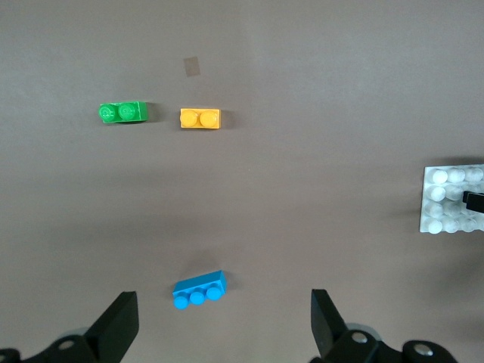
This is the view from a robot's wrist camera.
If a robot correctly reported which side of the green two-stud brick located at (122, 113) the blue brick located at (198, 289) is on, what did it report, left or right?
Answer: right
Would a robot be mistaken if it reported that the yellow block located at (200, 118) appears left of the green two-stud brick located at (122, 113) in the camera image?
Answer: yes
